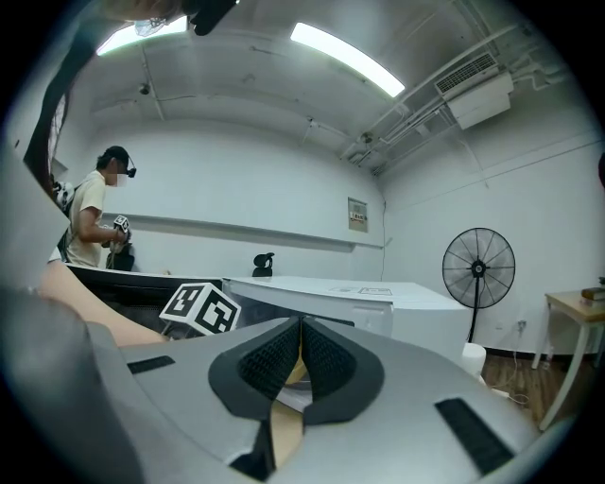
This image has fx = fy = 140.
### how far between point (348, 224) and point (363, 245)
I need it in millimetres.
About 508 millimetres.

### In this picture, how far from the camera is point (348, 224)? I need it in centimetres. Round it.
About 227 centimetres.

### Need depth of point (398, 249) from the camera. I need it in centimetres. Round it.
About 229 centimetres.

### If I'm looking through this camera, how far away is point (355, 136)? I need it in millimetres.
About 1994 millimetres.

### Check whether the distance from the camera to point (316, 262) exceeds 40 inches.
Yes.

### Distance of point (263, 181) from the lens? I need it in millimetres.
About 1790 millimetres.

